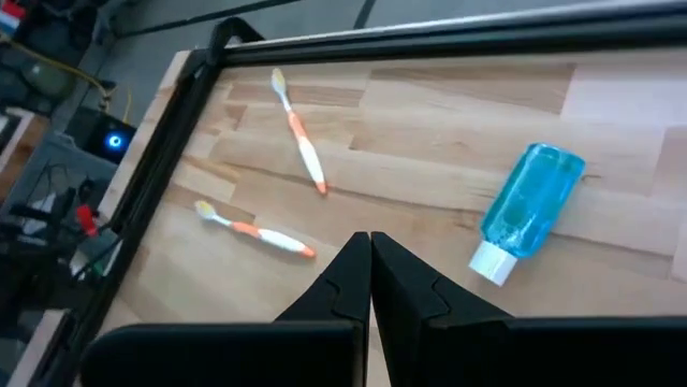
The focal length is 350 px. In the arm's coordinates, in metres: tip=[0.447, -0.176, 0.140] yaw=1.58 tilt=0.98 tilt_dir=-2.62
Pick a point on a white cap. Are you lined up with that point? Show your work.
White cap: at (492, 262)
Where the gripper would land if it went straight down: (498, 302)
Error right in the picture ≈ 0.006 m
Error up in the picture ≈ 0.020 m
Picture right, in the arm's axes = (cos(yaw), sin(yaw)) = (cos(1.58), sin(1.58)) = (-0.009, 1.000)
Picture up, in the arm's axes = (-sin(yaw), cos(yaw)) = (-1.000, -0.009)
Move = error right × picture right + error up × picture up = 0.006 × (-0.009, 1.000) + 0.020 × (-1.000, -0.009) = (-0.020, 0.006) m
Goal = tip + move = (0.447, -0.176) + (-0.020, 0.006) = (0.427, -0.170) m
Length of the move = √((-0.020)² + 0.006²) = 0.021 m
Lined up (within 0.02 m)? 0.021 ≥ 0.02, so no
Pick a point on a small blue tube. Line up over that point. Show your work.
Small blue tube: at (521, 216)
Where the gripper would land if it went straight down: (498, 302)
Error right in the picture ≈ 0.026 m
Error up in the picture ≈ 0.044 m
Picture right, in the arm's axes = (cos(yaw), sin(yaw)) = (cos(1.58), sin(1.58)) = (-0.009, 1.000)
Picture up, in the arm's axes = (-sin(yaw), cos(yaw)) = (-1.000, -0.009)
Move = error right × picture right + error up × picture up = 0.026 × (-0.009, 1.000) + 0.044 × (-1.000, -0.009) = (-0.044, 0.026) m
Goal = tip + move = (0.447, -0.176) + (-0.044, 0.026) = (0.403, -0.150) m
Length of the move = √((-0.044)² + 0.026²) = 0.051 m
Lined up to begin with (within 0.02 m)? 0.051 ≥ 0.02, so no
